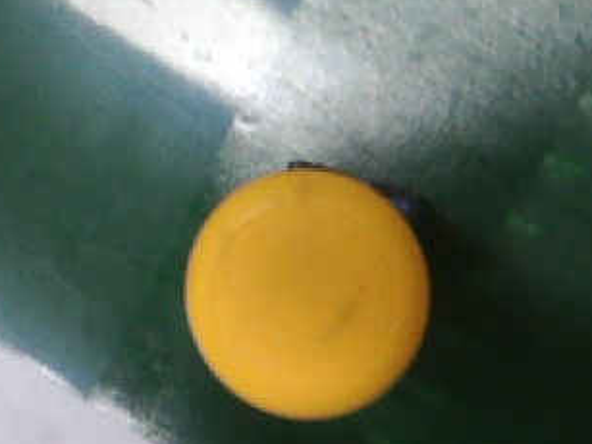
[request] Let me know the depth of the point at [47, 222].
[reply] About 22.9 cm.
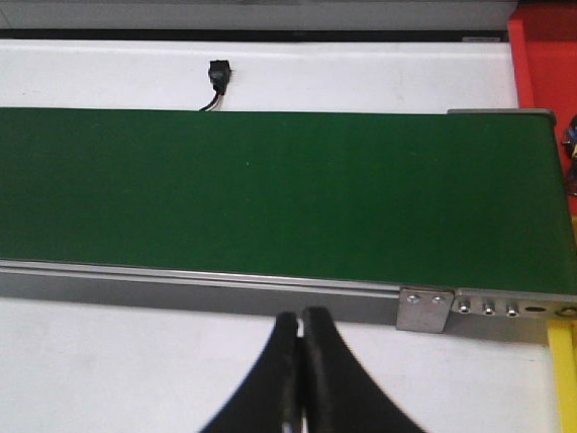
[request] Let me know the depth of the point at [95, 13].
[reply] About 57.9 cm.
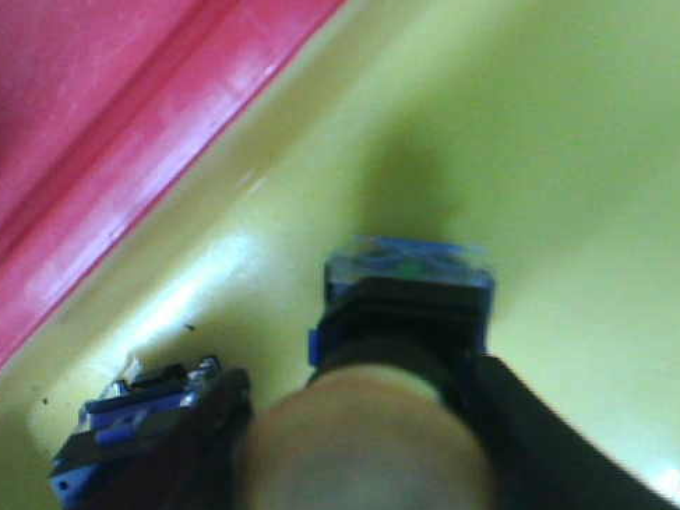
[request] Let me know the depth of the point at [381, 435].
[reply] About 8.8 cm.
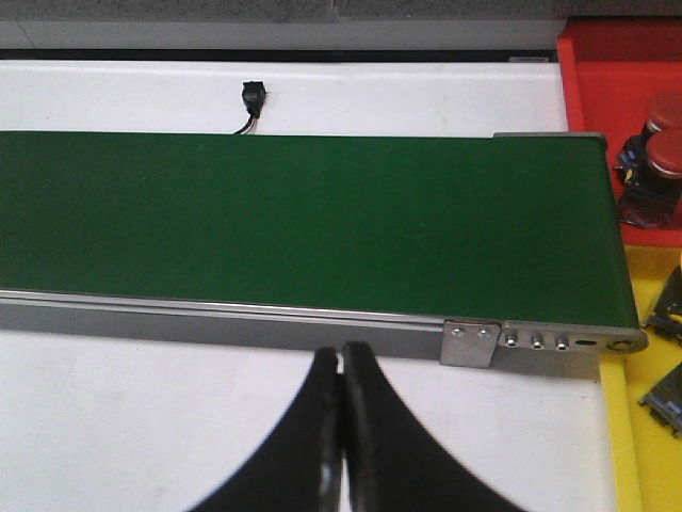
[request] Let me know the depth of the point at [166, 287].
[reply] About 34.8 cm.
